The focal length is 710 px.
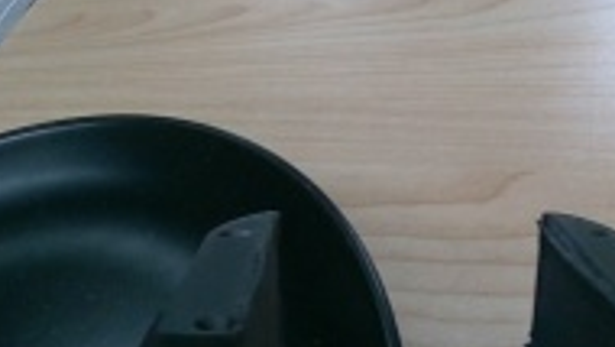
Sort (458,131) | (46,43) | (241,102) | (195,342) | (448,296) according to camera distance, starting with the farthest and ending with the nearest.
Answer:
(46,43) > (241,102) > (458,131) > (448,296) > (195,342)

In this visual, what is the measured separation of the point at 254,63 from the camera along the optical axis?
0.299 metres

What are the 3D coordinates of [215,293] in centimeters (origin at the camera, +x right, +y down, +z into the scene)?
(-1.1, 1.4, 8.2)

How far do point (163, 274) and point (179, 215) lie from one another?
0.059 feet

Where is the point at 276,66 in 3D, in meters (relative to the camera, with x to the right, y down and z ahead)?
(-0.012, -0.043, 0.293)

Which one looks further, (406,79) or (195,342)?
(406,79)

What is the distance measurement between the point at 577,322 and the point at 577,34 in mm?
196

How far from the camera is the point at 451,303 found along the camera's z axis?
7.63 inches

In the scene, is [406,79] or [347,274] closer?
[347,274]

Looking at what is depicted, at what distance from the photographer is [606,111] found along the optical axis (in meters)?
0.227

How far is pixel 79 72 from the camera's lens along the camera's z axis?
33.0 cm

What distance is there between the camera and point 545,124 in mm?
231

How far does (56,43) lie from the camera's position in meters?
0.354

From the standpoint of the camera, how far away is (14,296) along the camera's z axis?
0.717 ft

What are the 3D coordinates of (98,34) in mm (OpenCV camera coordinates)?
(-99, -66, 350)

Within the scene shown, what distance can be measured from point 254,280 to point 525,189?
14.8 centimetres

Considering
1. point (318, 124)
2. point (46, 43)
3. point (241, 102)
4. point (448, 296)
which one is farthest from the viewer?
point (46, 43)

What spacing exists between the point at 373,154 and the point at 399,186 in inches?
0.74

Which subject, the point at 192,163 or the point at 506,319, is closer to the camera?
the point at 506,319

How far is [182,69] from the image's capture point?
12.19 inches

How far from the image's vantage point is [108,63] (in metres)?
0.329

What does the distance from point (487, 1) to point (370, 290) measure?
0.540 feet

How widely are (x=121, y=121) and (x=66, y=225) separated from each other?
0.037m
